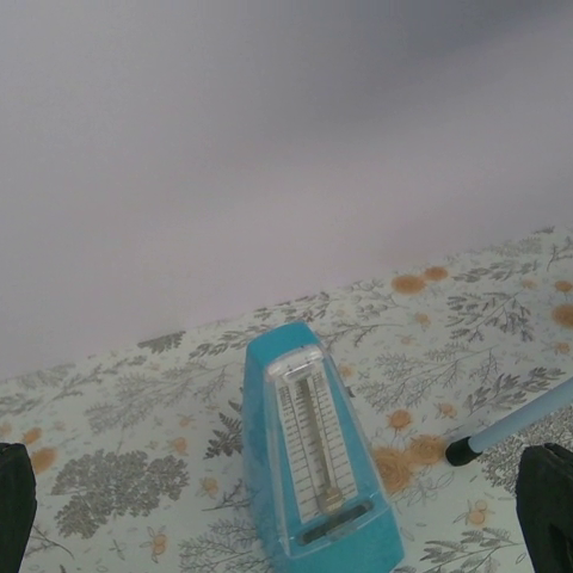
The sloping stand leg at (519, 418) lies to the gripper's right.
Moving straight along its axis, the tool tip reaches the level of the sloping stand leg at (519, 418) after 25 centimetres.
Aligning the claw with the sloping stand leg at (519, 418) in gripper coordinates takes 19 centimetres right and 20 centimetres down.
